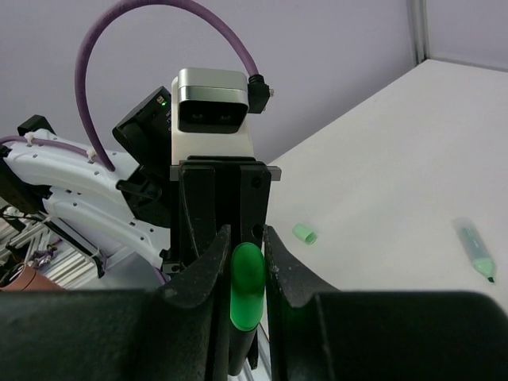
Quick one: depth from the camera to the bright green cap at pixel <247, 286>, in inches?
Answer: The distance from the camera to the bright green cap at pixel <247, 286> is 5 in.
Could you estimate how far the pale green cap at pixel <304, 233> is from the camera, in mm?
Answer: The pale green cap at pixel <304, 233> is at a depth of 553 mm.
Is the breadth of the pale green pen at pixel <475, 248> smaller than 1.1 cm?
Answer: no
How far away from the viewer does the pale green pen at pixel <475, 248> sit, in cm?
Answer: From where the picture was taken, the pale green pen at pixel <475, 248> is about 42 cm away.
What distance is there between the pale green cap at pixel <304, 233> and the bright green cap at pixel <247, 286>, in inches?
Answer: The segment joining the pale green cap at pixel <304, 233> and the bright green cap at pixel <247, 286> has a length of 17 in.
